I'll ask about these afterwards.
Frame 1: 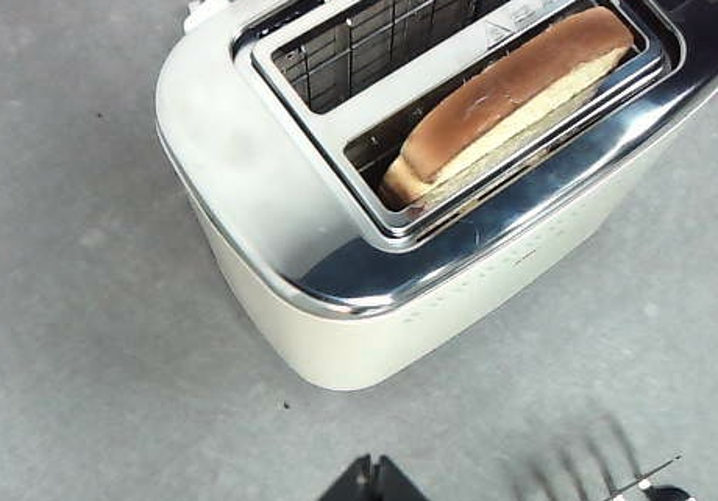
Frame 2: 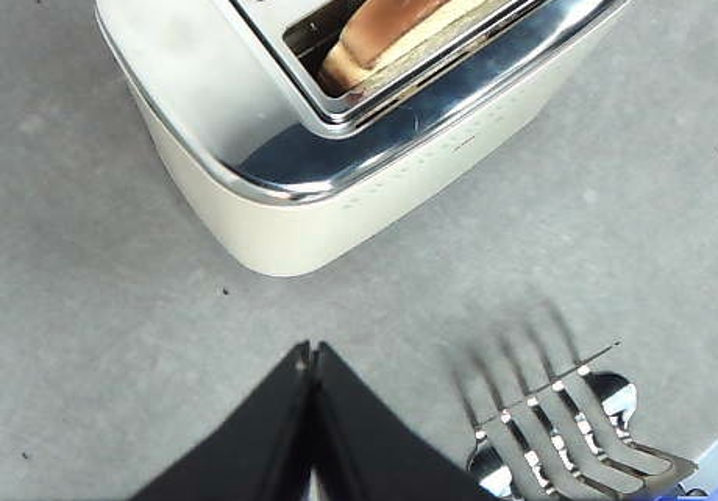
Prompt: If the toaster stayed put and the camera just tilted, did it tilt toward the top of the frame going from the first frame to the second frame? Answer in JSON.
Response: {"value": "no"}

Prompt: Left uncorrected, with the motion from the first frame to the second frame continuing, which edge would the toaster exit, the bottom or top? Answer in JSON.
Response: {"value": "top"}

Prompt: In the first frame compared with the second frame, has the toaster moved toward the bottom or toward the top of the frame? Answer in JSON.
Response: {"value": "toward the bottom"}

